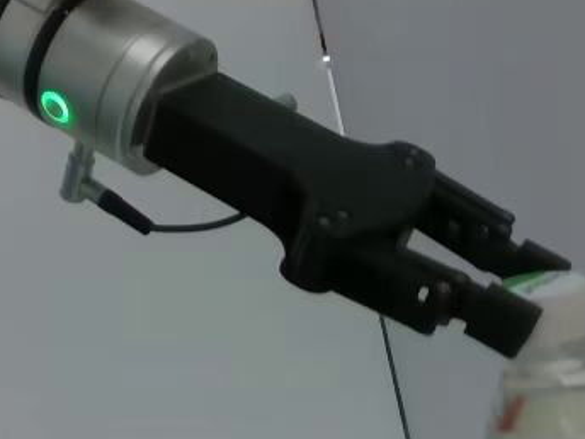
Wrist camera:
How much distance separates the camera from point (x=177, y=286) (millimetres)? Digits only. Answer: 898
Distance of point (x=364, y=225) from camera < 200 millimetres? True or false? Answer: false
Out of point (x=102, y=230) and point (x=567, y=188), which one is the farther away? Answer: point (x=102, y=230)
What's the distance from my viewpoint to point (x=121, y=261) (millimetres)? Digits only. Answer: 880
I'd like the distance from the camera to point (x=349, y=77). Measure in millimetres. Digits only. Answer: 950
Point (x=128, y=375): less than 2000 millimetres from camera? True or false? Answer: true
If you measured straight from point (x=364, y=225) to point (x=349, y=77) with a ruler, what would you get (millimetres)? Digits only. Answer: 606
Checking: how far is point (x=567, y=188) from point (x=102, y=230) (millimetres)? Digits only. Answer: 381
